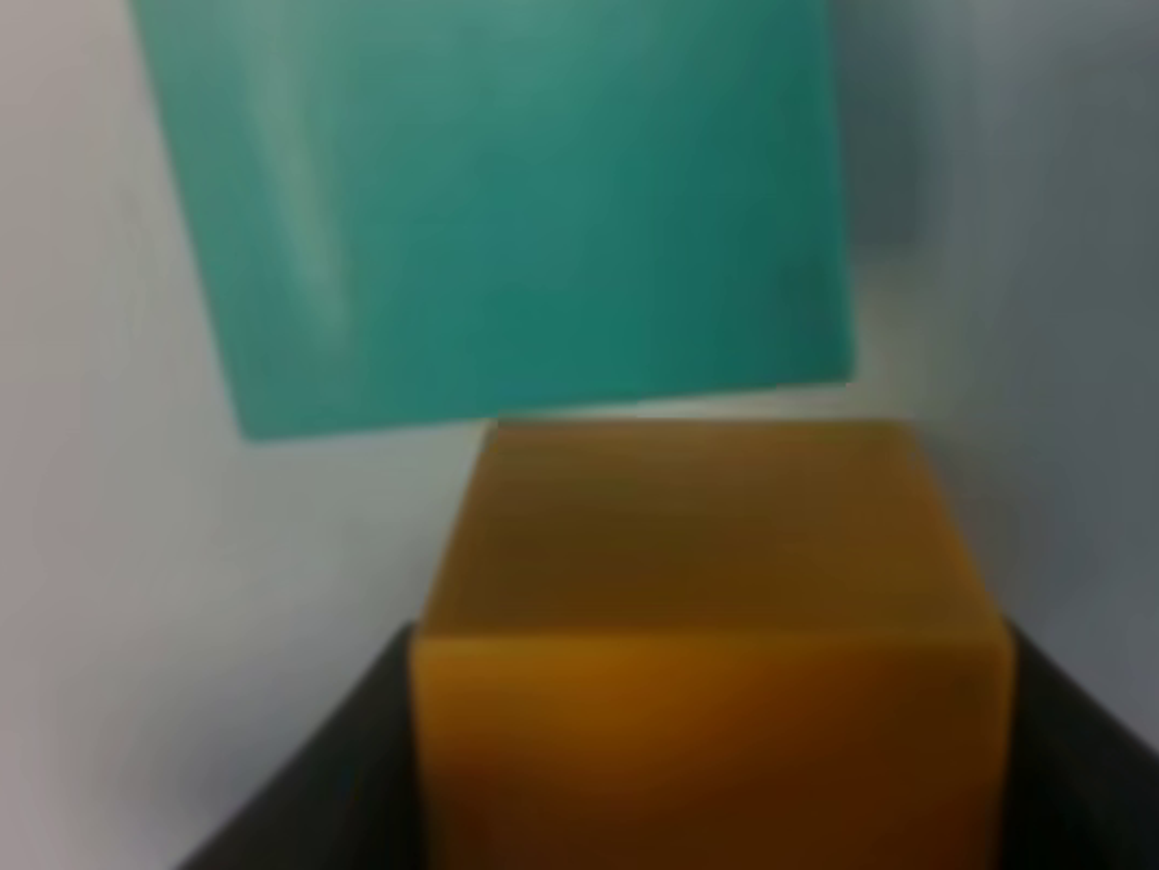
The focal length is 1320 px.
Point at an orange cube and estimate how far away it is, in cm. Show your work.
Position in the image: (714, 631)
Edge pixels: (414, 644), (1012, 644)
Size in pixels = 1012 − 414 = 598 px
Real size ≈ 4.5 cm
Distance from the camera = focal length × real size ÷ size in pixels = 1320 × 4.5 ÷ 598 = 9.9 cm
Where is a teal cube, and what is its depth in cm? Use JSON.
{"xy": [507, 131], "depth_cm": 8.8}
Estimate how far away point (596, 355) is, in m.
0.092
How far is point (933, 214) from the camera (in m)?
0.137
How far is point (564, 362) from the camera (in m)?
0.092
